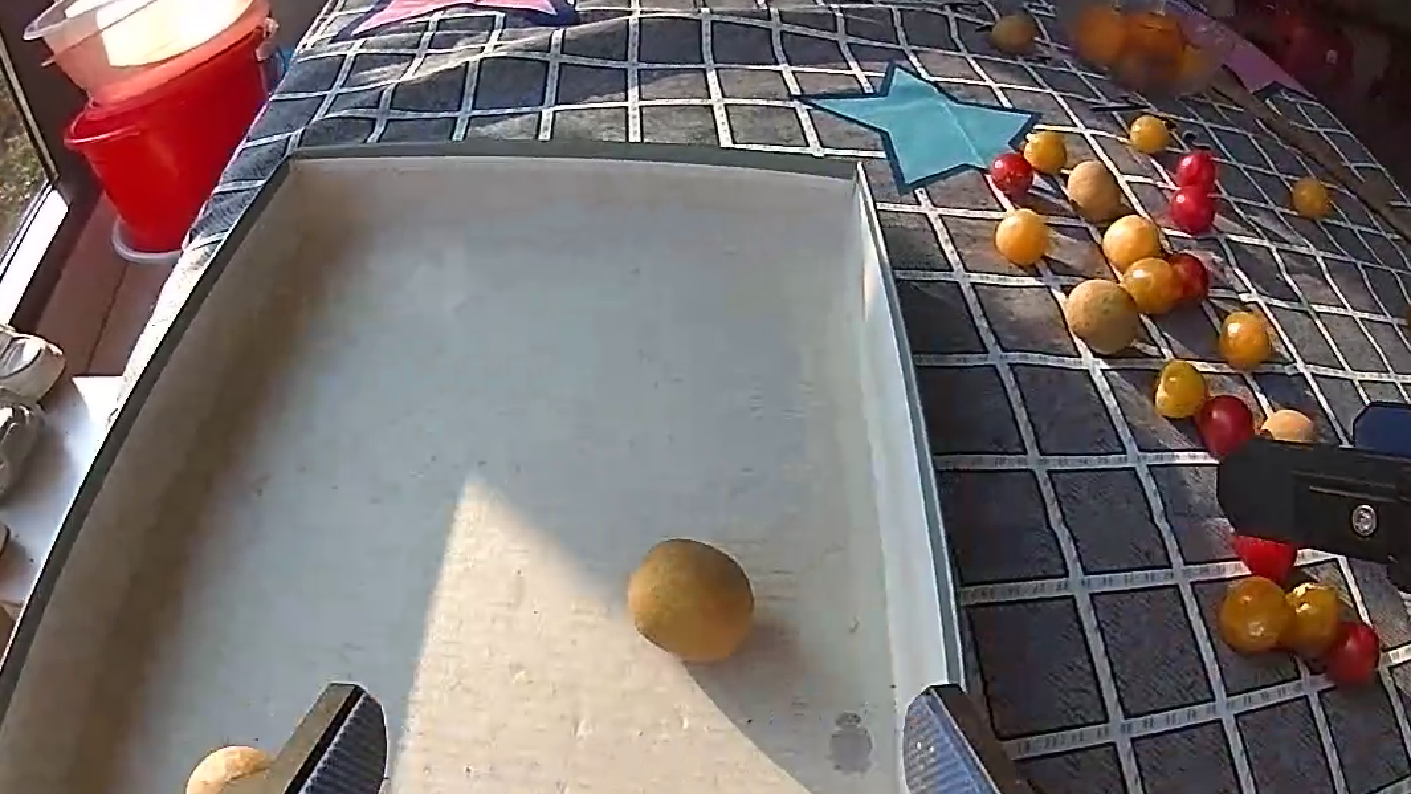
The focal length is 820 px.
<question>Which direction, left or right in the image, do you nudge the brown round fruit seen at (689, 597) to move it nearer the orange fruit seen at (1256, 614)?</question>
<answer>Right.</answer>
<question>If this photo is mirrored horizontally, which side of the orange fruit seen at (1256, 614) will the brown round fruit seen at (689, 597) be on, right or left?</question>
<answer>Right.</answer>
